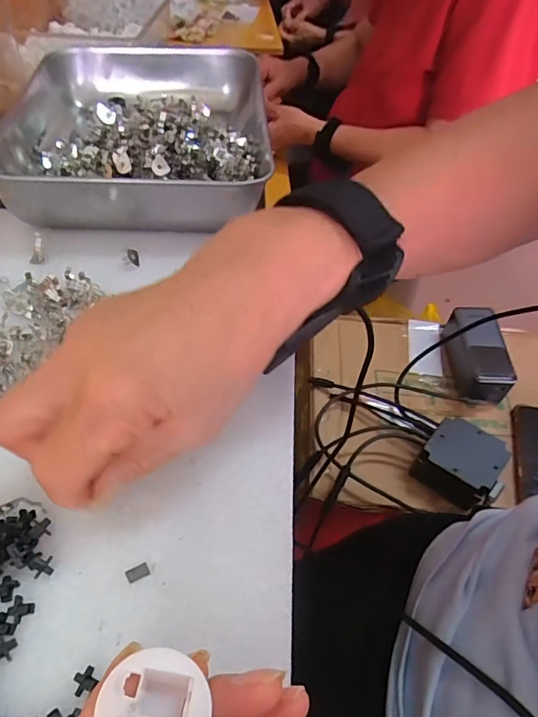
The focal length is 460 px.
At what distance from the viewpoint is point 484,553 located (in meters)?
0.316

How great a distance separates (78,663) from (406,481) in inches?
17.85

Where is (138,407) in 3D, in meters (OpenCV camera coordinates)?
(-0.046, 0.018, 0.157)

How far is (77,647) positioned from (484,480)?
0.457 meters

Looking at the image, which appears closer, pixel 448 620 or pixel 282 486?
pixel 282 486

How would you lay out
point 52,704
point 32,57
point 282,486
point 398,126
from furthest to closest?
point 32,57 → point 398,126 → point 282,486 → point 52,704

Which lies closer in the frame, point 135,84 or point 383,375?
point 135,84

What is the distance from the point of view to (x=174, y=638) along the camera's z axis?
7.01 inches

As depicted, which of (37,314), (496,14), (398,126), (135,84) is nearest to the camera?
(37,314)

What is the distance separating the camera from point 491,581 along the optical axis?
291 millimetres

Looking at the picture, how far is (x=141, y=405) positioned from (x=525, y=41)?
924 mm

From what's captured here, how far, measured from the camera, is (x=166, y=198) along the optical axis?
320 millimetres

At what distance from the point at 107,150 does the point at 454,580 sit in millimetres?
392

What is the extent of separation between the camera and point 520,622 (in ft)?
0.846

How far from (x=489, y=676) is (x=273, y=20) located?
1.745 meters

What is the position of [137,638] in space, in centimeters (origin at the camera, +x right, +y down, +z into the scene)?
(-5.5, 11.7, 17.5)

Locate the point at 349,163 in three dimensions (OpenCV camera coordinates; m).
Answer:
(0.141, -0.344, 0.915)

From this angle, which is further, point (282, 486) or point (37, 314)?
point (37, 314)

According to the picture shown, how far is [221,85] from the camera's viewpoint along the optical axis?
504mm

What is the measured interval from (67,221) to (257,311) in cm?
21.8

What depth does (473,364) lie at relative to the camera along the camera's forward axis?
637mm

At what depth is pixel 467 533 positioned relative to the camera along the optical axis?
347 mm

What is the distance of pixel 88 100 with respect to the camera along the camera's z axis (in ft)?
1.567
